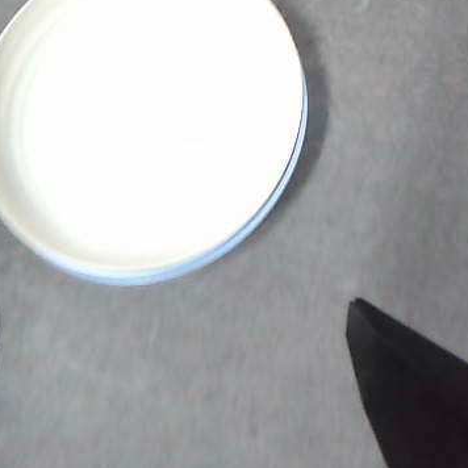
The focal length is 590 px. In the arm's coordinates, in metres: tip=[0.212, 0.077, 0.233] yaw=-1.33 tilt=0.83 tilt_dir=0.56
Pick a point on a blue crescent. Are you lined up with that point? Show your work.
Blue crescent: at (246, 229)
Spot straight below the gripper: (302, 390)
Error right in the image ≈ -0.021 m
Error up in the image ≈ 0.082 m
Image right, in the arm's axes = (cos(yaw), sin(yaw)) = (cos(-1.33), sin(-1.33)) = (0.238, -0.971)
Image up, in the arm's axes = (-sin(yaw), cos(yaw)) = (0.971, 0.238)
Move = error right × image right + error up × image up = -0.021 × (0.238, -0.971) + 0.082 × (0.971, 0.238) = (0.075, 0.040) m
Goal = tip + move = (0.212, 0.077) + (0.075, 0.040) = (0.287, 0.117) m
Length of the move = √(0.075² + 0.040²) = 0.085 m
Lined up (within 0.02 m)? 0.085 ≥ 0.02, so no
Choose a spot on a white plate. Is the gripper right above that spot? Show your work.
White plate: at (142, 107)
Spot straight below the gripper: (302, 390)
Error right in the image ≈ -0.085 m
Error up in the image ≈ 0.172 m
Image right, in the arm's axes = (cos(yaw), sin(yaw)) = (cos(-1.33), sin(-1.33)) = (0.238, -0.971)
Image up, in the arm's axes = (-sin(yaw), cos(yaw)) = (0.971, 0.238)
Move = error right × image right + error up × image up = -0.085 × (0.238, -0.971) + 0.172 × (0.971, 0.238) = (0.147, 0.123) m
Goal = tip + move = (0.212, 0.077) + (0.147, 0.123) = (0.359, 0.200) m
Length of the move = √(0.147² + 0.123²) = 0.192 m
Lined up (within 0.02 m)? 0.192 ≥ 0.02, so no
